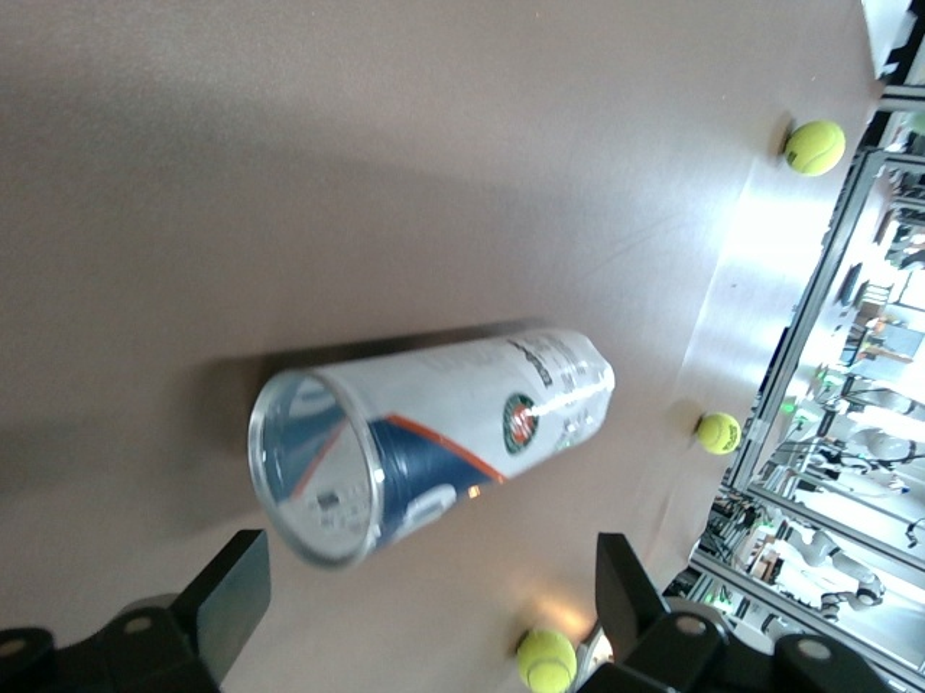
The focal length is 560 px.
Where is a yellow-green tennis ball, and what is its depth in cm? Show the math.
Position in the image: (814, 150)
Opposite edges: (797, 128), (834, 165)
Span in the image = sqrt((834 - 797)^2 + (165 - 128)^2) = 52 px
Physical span ≈ 6.9 cm
Depth = focal length * physical span / span in the image = 560 * 6.9 / 52 = 74.3 cm
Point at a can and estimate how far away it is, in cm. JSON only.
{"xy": [364, 448], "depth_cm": 19.6}
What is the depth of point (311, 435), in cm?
21.6
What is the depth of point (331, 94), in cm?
20.7
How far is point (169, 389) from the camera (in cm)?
19.9
